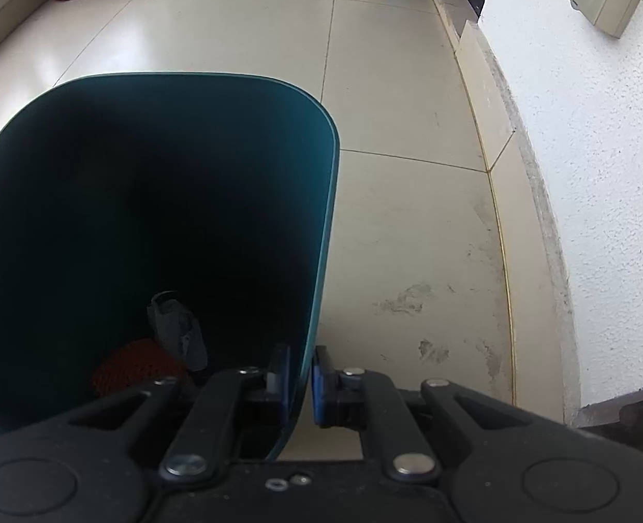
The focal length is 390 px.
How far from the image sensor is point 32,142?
0.584ft

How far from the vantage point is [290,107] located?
186mm

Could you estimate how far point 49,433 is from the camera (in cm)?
5.4

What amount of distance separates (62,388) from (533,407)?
455 millimetres

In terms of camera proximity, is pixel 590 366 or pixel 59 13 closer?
pixel 590 366

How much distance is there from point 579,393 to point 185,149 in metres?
0.417

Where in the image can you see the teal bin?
(326,201)

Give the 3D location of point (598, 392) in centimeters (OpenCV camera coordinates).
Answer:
(27.1, 12.6, 28.5)

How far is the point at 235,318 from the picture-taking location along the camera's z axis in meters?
0.377

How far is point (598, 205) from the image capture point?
1.054 ft

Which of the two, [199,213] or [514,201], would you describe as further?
[514,201]

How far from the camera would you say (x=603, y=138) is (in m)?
0.307

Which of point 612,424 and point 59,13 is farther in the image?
point 59,13

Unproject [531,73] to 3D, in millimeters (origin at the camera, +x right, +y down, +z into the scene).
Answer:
(312, -275, 453)

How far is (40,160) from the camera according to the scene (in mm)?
188

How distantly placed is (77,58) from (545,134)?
955mm

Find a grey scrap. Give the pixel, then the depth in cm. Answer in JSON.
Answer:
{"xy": [178, 325], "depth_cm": 35.9}

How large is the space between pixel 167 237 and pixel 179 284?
6.9 cm

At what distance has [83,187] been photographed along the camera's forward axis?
22.7 cm
